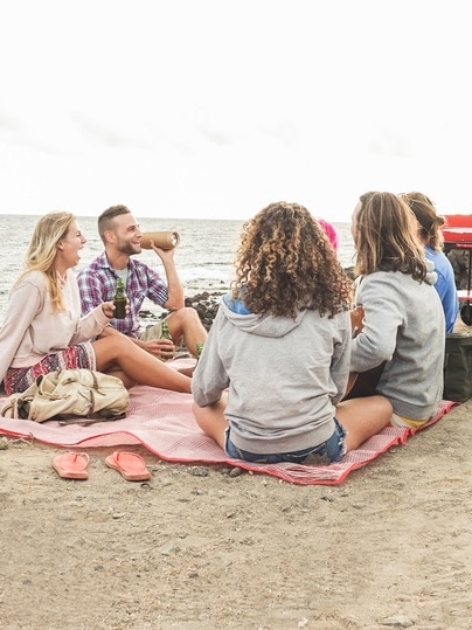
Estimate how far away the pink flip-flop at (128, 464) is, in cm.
491.0
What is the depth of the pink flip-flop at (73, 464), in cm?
486.5
